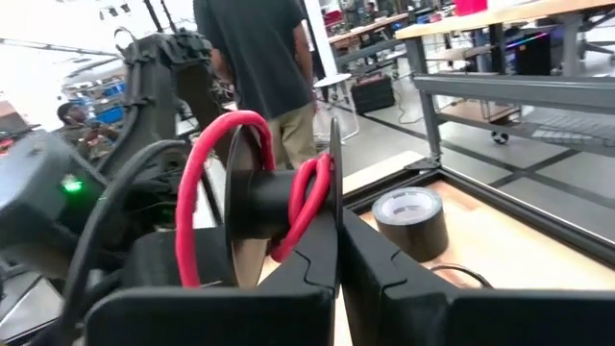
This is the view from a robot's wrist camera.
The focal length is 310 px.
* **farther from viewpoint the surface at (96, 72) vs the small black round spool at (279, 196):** surface at (96, 72)
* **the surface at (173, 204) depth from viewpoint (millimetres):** 240
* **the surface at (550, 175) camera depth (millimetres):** 1735
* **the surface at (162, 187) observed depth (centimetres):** 23.3
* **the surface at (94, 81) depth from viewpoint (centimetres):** 434.0
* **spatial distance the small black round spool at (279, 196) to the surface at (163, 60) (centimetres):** 30.3
